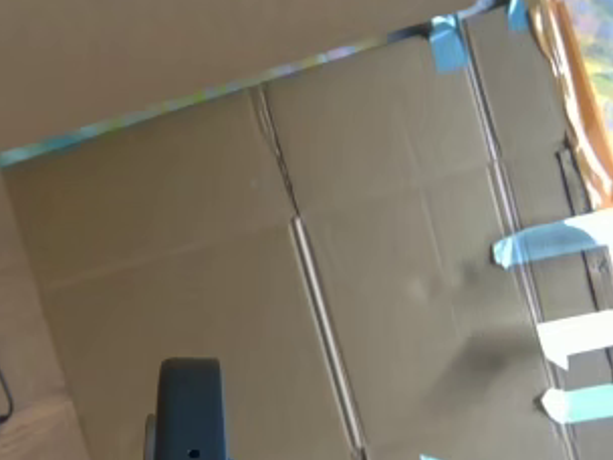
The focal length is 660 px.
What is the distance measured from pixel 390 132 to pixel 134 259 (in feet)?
1.44

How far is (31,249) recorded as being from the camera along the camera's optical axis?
101.8cm

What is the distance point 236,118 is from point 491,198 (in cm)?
39.8

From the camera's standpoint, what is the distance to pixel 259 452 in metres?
1.03

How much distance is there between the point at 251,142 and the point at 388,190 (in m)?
0.22

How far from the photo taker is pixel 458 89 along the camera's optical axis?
1028 millimetres

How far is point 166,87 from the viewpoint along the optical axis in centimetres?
88.8

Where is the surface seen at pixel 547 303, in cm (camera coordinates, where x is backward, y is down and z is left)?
(-104.5, 11.3, -35.4)

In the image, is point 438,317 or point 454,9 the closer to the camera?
point 454,9

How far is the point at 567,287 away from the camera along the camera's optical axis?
104.6 cm

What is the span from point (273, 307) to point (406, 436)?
290 millimetres

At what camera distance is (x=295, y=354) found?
3.377ft

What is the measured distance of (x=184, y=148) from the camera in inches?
40.19

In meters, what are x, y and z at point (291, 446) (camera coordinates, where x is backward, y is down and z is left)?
(-1.034, 0.346, 0.025)

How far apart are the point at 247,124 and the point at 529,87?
41.2cm

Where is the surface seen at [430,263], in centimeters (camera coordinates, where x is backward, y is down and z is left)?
(-103.4, 5.2, -18.2)

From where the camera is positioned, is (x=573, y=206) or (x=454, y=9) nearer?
(x=454, y=9)

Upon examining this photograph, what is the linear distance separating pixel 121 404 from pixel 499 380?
593 millimetres

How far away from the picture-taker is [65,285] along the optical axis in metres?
1.02

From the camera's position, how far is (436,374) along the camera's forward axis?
103.9cm
